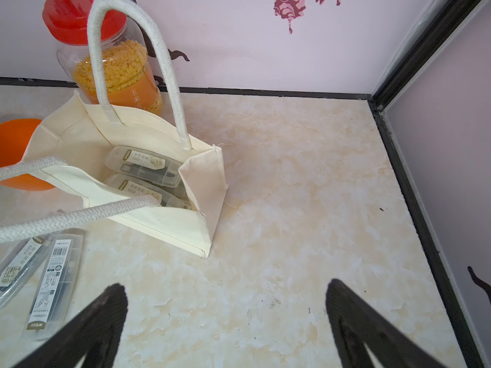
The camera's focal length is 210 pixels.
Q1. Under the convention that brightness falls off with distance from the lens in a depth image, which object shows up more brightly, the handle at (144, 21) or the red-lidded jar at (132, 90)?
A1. the handle

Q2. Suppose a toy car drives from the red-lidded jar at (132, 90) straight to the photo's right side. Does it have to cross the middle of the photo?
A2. yes

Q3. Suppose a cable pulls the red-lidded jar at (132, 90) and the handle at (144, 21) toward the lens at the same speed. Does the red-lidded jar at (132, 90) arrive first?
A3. no

